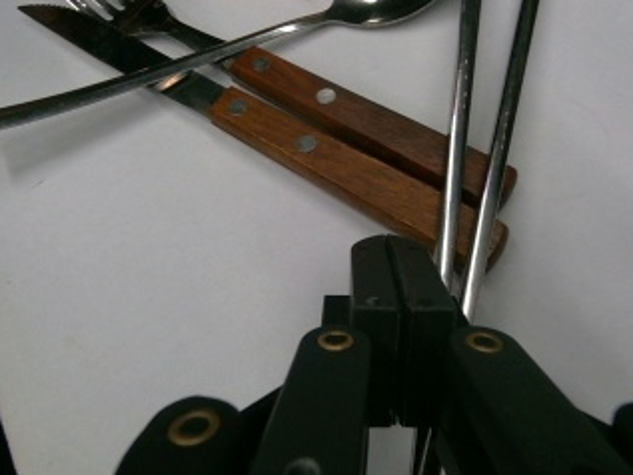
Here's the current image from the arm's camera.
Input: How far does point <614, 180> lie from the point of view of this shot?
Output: 11.8 cm
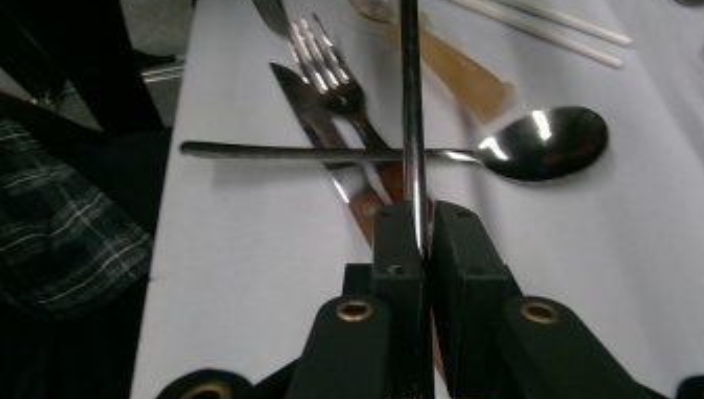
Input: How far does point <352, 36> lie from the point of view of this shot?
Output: 25.7 cm
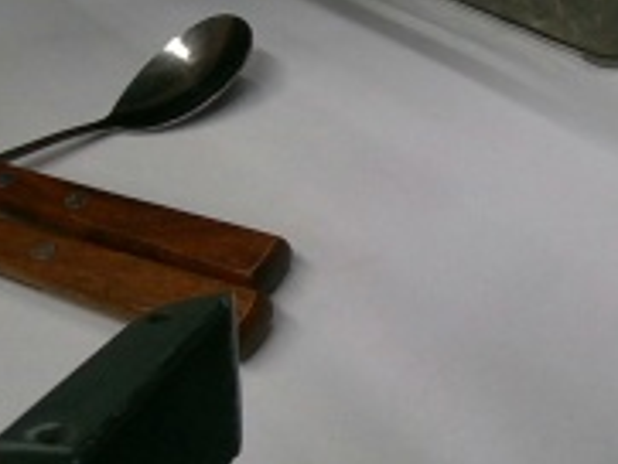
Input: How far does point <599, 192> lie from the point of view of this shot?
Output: 18.1 cm
